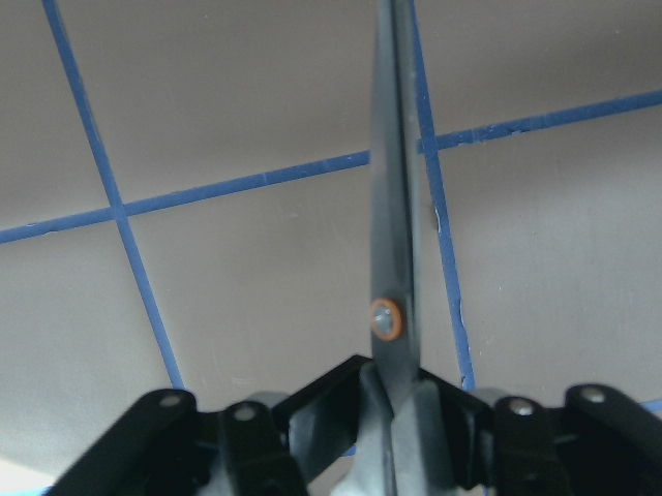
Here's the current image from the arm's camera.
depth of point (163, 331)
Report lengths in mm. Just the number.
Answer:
389
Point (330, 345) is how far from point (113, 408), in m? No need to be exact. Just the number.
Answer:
0.20
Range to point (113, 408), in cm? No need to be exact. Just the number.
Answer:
41
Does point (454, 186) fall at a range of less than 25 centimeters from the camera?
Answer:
Nope.
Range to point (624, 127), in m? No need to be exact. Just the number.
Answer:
0.33
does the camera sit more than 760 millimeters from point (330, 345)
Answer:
Nope.
